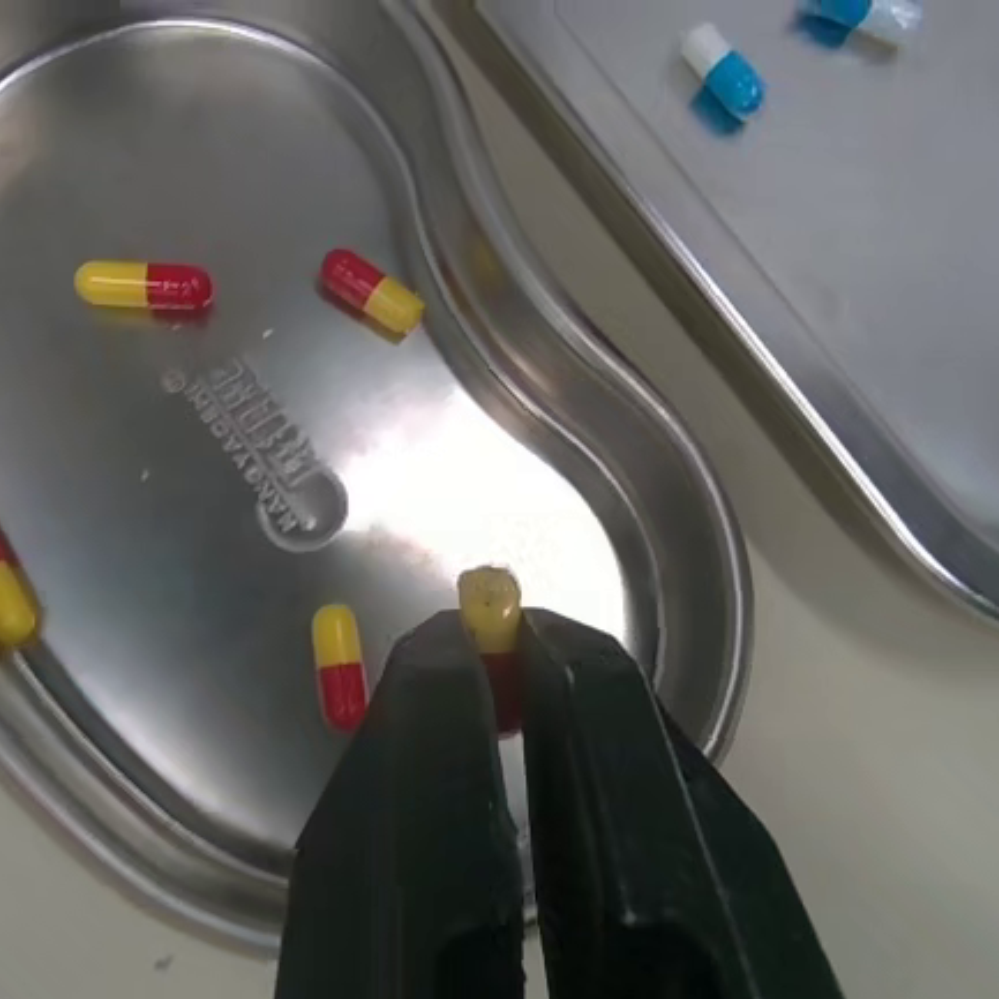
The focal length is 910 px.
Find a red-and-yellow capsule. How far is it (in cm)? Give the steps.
Pixel: (335, 628)
Endpoints: (332, 605), (347, 731)
Apparent span = sqrt((347 - 332)**2 + (731 - 605)**2) = 127 px
Real span ~ 2.1 cm
Distance = focal length * real span / apparent span = 910 * 2.1 / 127 = 15.0 cm
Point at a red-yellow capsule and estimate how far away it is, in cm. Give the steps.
Pixel: (171, 289)
Endpoints: (77, 283), (213, 290)
Apparent span = sqrt((213 - 77)**2 + (290 - 283)**2) = 136 px
Real span ~ 2.4 cm
Distance = focal length * real span / apparent span = 910 * 2.4 / 136 = 16.1 cm
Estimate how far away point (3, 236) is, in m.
0.162
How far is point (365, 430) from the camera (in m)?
0.162
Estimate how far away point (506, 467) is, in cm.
16.0
